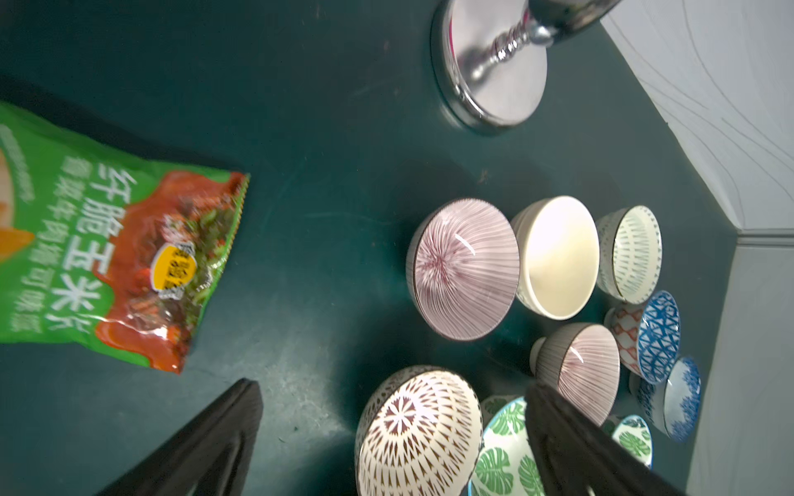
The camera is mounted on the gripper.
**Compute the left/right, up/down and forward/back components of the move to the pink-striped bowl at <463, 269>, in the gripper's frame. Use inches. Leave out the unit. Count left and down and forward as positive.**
[-2.8, 2.4, 6.9]

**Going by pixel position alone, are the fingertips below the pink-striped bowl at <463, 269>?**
yes

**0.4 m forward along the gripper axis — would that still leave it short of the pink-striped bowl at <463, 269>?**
no

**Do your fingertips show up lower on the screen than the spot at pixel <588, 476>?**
no

